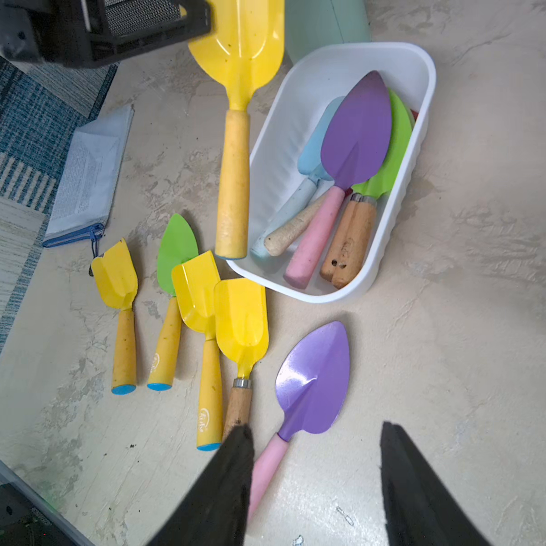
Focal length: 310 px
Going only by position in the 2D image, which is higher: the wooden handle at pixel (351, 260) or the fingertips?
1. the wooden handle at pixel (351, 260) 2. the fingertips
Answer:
1
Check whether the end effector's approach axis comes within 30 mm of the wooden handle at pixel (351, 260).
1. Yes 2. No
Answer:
2
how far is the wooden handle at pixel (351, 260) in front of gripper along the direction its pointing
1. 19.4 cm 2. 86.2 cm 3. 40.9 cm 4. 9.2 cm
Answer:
1
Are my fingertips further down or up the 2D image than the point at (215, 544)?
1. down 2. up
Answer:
2
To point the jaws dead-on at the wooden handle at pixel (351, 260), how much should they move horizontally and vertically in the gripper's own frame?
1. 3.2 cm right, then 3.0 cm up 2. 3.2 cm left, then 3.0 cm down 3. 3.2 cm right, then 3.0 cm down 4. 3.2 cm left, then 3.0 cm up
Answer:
3
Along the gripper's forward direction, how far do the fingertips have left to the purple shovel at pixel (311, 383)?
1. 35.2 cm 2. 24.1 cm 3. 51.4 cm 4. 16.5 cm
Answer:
4
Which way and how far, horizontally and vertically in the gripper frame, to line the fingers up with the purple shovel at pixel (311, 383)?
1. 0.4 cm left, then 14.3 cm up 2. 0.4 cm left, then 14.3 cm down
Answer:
2
